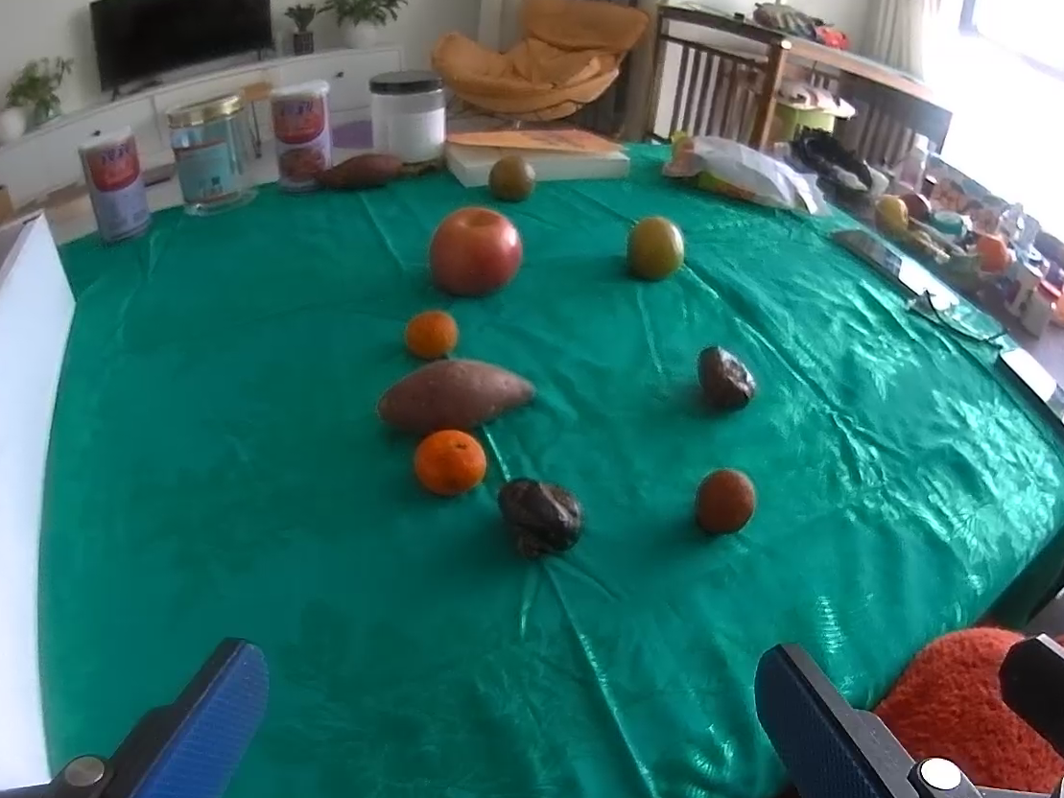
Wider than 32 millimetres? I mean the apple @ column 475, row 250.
yes
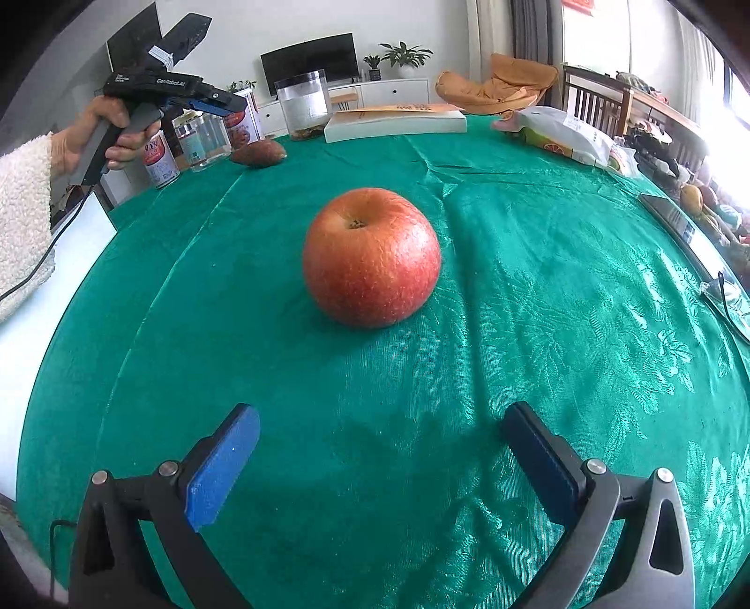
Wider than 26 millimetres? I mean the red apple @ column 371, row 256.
yes
